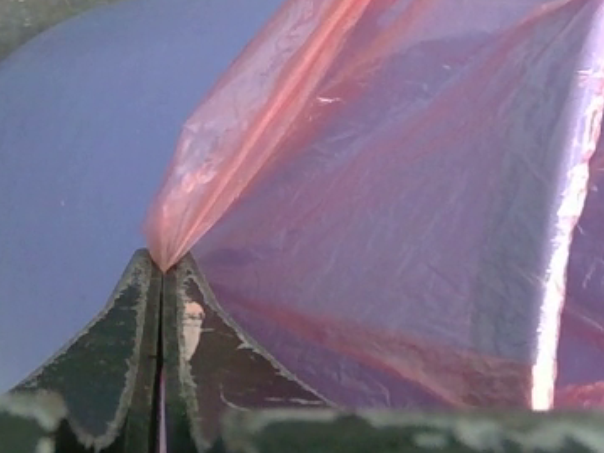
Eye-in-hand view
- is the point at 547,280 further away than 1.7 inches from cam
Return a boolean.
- true
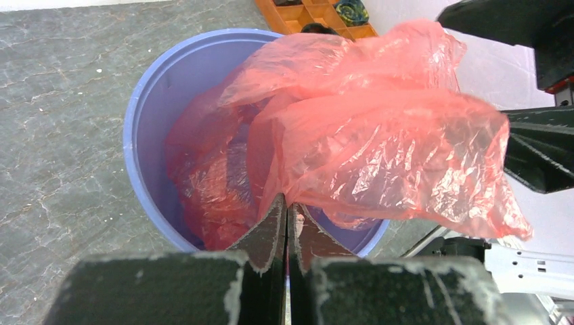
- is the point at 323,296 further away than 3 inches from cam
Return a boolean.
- false
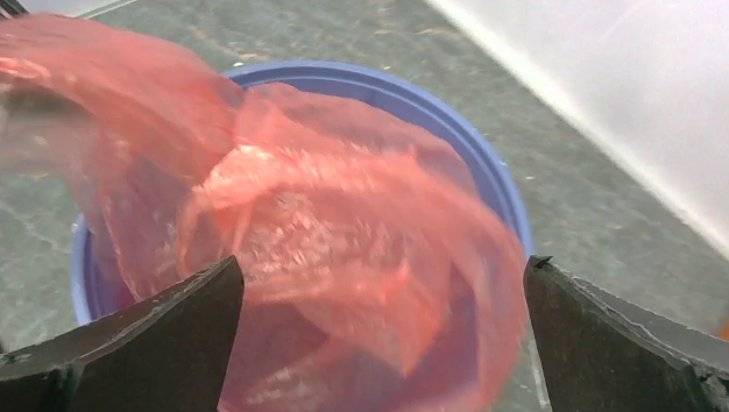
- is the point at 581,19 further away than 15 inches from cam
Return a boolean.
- true
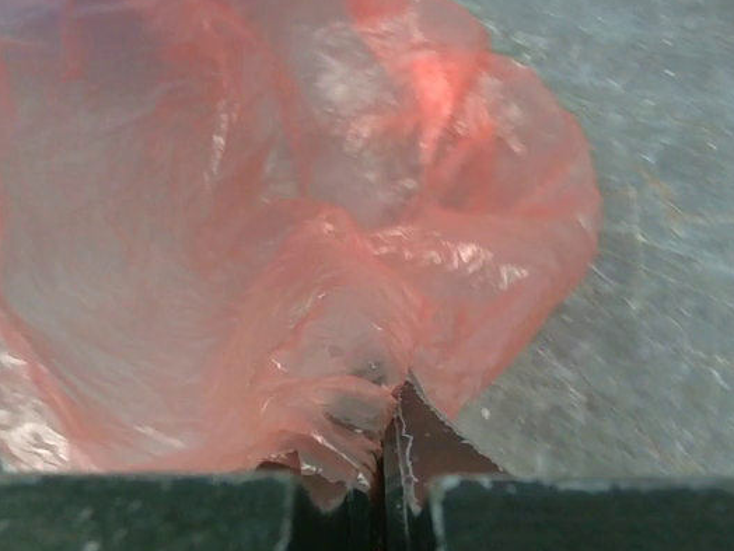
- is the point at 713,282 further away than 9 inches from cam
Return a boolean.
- true
